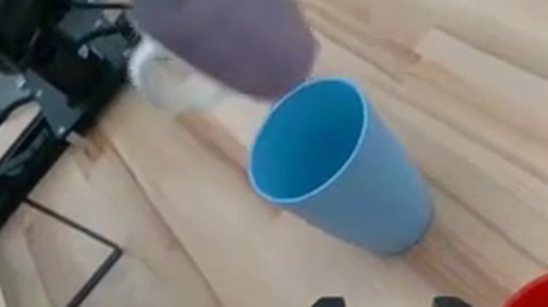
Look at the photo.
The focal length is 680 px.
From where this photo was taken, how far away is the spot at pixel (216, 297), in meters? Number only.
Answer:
0.499
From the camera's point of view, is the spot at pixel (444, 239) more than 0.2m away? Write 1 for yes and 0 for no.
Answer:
1
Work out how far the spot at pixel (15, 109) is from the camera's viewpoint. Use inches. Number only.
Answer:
35.5
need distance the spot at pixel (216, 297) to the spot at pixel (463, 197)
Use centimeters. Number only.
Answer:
19.9
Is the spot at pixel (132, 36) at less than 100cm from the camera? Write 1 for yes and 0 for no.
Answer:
1
